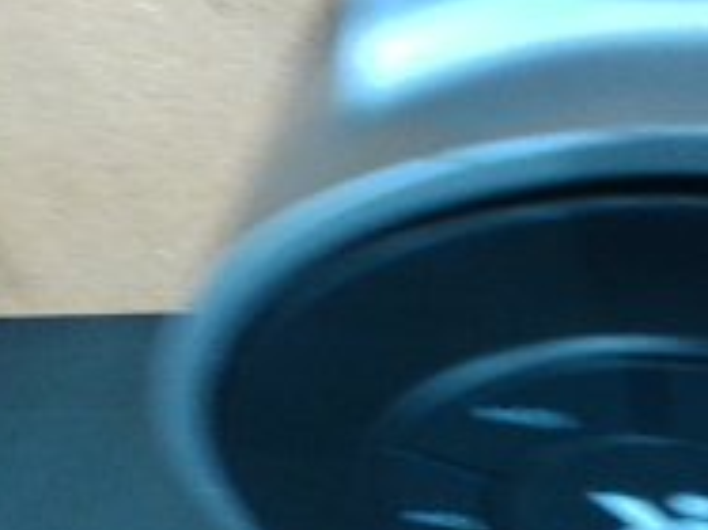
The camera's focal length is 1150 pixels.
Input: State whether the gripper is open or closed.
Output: No gripper fingers can be seen in the photo, so it isn't possible to tell whether it is open or closed.
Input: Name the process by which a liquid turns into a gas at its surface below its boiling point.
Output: The process is called evaporation.
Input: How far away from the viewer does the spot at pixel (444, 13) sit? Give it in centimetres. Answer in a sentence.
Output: The camera is separated from the spot at pixel (444, 13) by 10 centimeters.
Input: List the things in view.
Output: A rounded grey object with a dark face, a ring and pale markings is in view, along with a light wood-like surface and a dark surface.
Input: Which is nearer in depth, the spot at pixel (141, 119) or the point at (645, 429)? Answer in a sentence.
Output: Out of the spot at pixel (141, 119) and the point at (645, 429), closest to the camera is the point at (645, 429).
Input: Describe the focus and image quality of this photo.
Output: The photo is blurry and lacks fine detail, with a bluish tint over much of it.
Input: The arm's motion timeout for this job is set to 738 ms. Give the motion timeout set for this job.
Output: 738 ms
